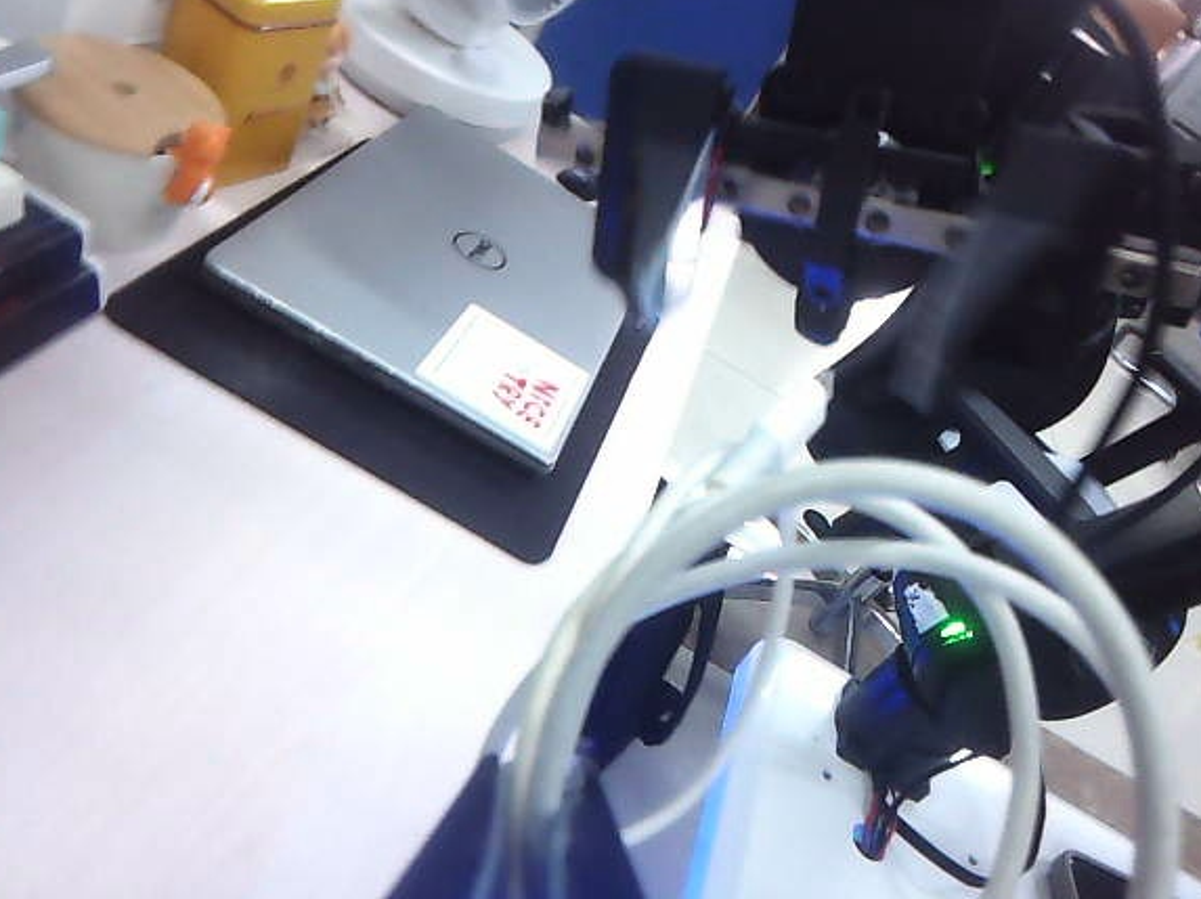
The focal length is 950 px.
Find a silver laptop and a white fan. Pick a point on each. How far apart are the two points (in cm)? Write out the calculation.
Silver laptop: at (430, 258), depth ≈ 64.3 cm
White fan: at (434, 40), depth ≈ 82.8 cm
Difference across the image ≈ 21.8 cm
Depth difference = 82.8 − 64.3 = 18.5 cm
Straight-line distance = √(difference across the image² + depth difference²) = √(21.8² + 18.5²) = 28.6 cm
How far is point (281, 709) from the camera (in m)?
0.390
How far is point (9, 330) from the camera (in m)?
0.430
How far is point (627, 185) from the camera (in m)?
0.243
